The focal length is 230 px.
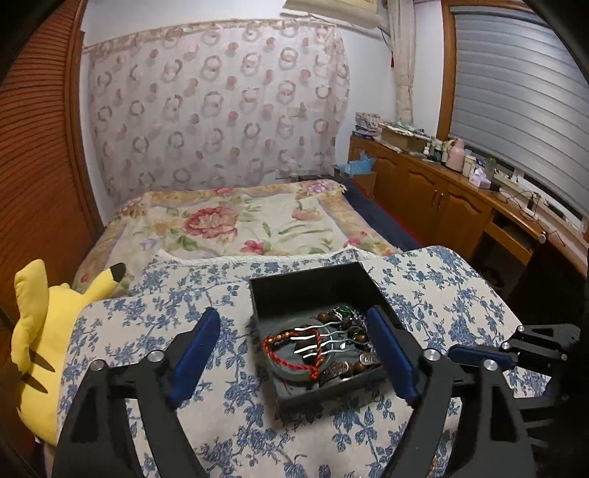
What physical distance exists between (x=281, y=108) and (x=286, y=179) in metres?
0.680

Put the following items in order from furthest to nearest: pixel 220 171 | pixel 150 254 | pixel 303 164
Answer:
pixel 303 164, pixel 220 171, pixel 150 254

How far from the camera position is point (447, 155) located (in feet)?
4.263

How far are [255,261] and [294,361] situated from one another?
0.558 meters

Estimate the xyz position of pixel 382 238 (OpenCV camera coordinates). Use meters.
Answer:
(0.375, -0.050, 0.912)

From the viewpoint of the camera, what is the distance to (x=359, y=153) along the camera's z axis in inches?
76.57

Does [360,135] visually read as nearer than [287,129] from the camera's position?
No

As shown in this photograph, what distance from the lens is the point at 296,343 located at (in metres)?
0.222

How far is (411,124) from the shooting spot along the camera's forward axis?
64.39 inches

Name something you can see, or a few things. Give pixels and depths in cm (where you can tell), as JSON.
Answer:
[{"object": "floral bed", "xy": [236, 224], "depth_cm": 96.7}, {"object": "pale green bangle", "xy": [293, 374]}, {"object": "wooden cabinet", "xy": [442, 199], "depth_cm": 120.8}, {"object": "black open box", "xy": [313, 283], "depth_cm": 25.0}, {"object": "red cord bracelet", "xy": [291, 349]}, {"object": "yellow plush toy", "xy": [41, 338]}]

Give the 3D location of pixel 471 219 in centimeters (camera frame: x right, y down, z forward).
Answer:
(104.0, -18.2, 102.0)

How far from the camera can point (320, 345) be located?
202 millimetres

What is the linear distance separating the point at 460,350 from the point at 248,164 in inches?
79.04

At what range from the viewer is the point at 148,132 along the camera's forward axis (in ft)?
4.520

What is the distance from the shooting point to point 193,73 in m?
1.242

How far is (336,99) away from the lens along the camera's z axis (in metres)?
1.713

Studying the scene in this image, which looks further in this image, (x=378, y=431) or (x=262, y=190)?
(x=262, y=190)

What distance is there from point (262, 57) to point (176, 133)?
945 millimetres
